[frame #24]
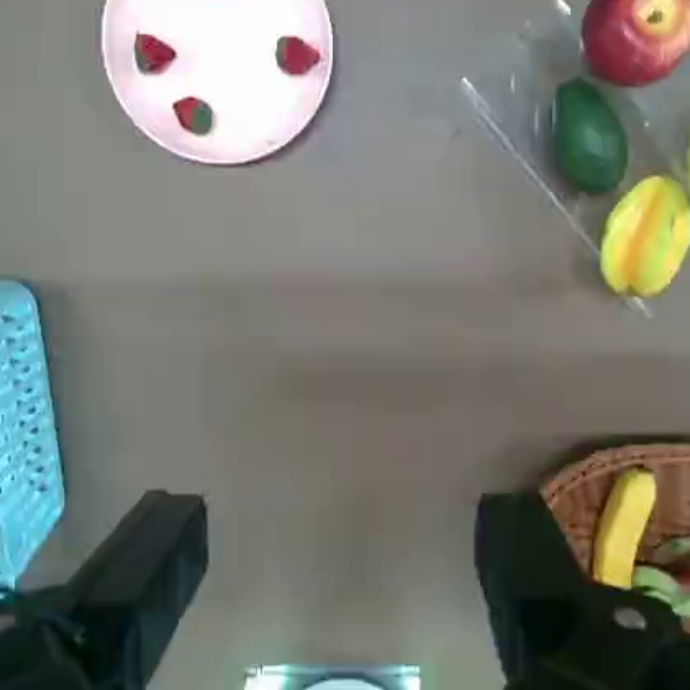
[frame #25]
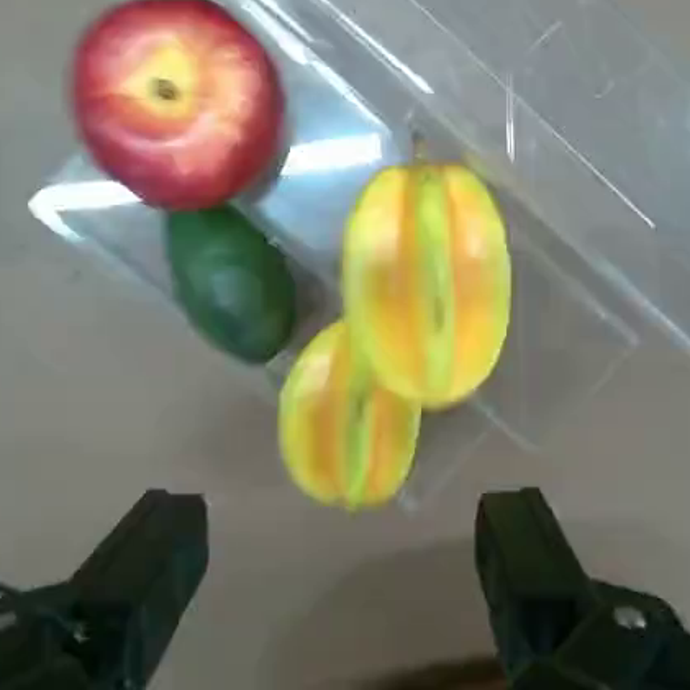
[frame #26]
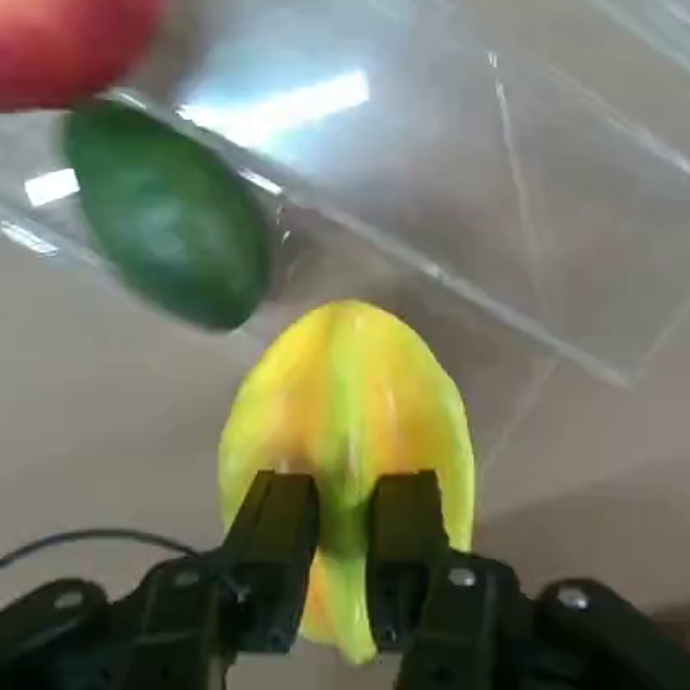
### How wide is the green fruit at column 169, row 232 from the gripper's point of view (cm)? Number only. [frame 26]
5.5

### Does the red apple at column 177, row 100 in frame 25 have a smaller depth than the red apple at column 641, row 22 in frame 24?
Yes

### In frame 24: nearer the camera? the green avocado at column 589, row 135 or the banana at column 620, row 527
green avocado

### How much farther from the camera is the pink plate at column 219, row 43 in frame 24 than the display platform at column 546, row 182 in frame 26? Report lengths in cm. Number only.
25.4

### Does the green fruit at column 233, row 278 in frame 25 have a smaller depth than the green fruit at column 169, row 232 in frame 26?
No

